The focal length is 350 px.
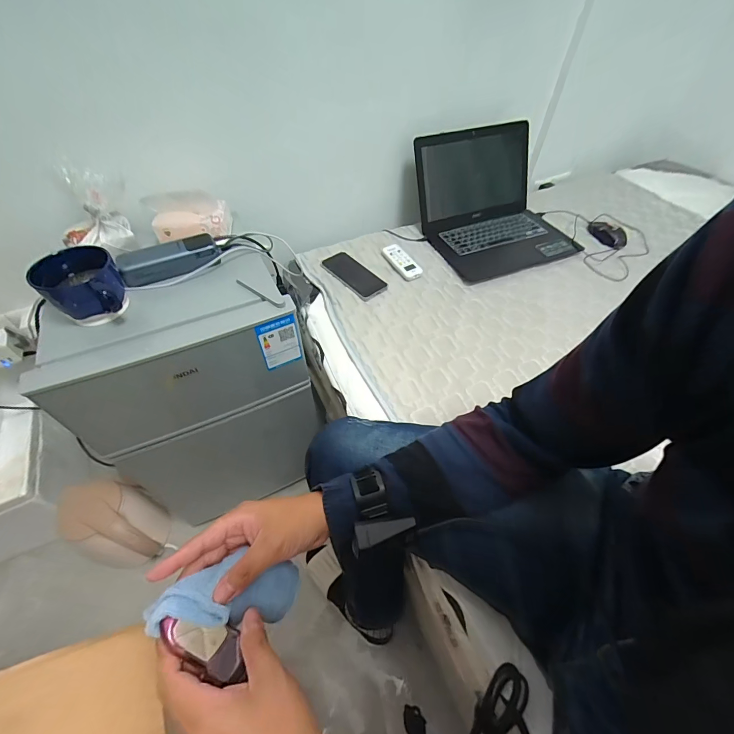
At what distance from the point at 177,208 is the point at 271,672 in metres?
0.71

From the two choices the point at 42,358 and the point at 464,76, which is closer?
the point at 42,358

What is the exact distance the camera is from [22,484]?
779 mm

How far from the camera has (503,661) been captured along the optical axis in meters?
0.43

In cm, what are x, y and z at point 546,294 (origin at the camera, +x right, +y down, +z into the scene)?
(43.2, -17.6, 85.1)

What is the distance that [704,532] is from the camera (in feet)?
0.78

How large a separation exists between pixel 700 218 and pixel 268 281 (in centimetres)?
126.0

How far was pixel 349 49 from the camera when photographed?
1.523 feet

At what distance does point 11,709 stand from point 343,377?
1.735 feet

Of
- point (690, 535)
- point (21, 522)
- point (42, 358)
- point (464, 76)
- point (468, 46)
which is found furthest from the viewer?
point (21, 522)

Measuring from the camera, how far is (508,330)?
0.77m

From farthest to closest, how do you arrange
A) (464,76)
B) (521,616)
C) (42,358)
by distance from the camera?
(464,76) > (42,358) > (521,616)

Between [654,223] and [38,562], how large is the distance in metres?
1.94

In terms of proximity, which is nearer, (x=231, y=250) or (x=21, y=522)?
(x=231, y=250)

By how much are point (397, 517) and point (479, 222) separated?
2.844 ft

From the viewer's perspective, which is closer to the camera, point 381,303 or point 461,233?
point 381,303

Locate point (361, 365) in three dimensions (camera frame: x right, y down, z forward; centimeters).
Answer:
(-1.1, -0.3, 69.9)

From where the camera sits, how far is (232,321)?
578mm

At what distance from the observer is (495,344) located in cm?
74.1

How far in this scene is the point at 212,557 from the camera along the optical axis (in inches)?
14.03

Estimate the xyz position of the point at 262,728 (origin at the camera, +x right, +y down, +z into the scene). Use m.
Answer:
(-0.077, 0.267, 0.261)

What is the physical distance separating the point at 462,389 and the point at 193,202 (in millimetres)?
614

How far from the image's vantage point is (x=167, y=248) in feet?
2.01
